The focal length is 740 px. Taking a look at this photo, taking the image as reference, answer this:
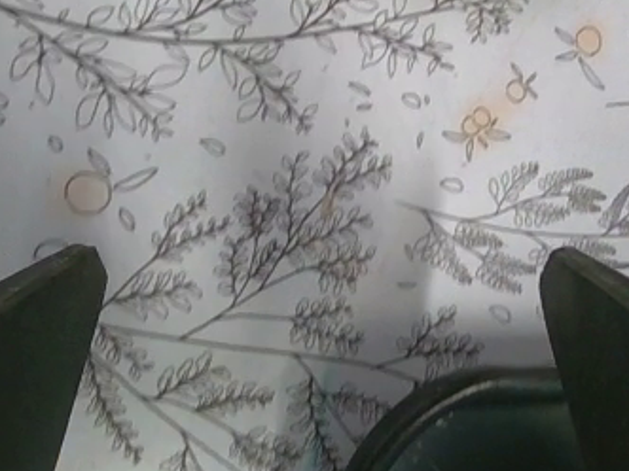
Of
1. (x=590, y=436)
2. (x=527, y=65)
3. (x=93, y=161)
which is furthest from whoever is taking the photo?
(x=527, y=65)

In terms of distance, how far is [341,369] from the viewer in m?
0.176

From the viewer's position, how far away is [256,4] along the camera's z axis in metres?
0.159

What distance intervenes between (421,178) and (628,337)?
77mm

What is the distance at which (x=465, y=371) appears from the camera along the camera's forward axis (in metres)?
0.165

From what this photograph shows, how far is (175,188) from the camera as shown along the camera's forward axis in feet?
0.516

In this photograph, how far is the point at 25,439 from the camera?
0.120 m

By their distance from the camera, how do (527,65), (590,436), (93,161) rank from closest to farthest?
1. (590,436)
2. (93,161)
3. (527,65)

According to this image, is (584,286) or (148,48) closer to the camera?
(584,286)

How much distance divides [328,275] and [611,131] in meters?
0.090

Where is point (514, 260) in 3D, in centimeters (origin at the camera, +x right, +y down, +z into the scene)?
(5.2, 0.6, 19.1)

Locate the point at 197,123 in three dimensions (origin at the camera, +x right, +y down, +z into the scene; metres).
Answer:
(-0.025, -0.024, 0.157)

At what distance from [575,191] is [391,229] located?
0.183 feet

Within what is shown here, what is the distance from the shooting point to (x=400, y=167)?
176 millimetres

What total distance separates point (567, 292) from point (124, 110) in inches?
3.76

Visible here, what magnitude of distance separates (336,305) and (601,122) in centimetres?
9.0

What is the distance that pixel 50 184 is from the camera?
14.8cm

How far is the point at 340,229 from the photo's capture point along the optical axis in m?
0.172

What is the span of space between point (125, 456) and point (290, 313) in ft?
0.151

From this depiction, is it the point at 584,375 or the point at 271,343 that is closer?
the point at 584,375

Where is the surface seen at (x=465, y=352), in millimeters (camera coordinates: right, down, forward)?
(38, 29, 188)

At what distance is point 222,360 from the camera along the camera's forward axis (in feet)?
0.544

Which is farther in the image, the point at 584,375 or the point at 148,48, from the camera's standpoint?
the point at 148,48
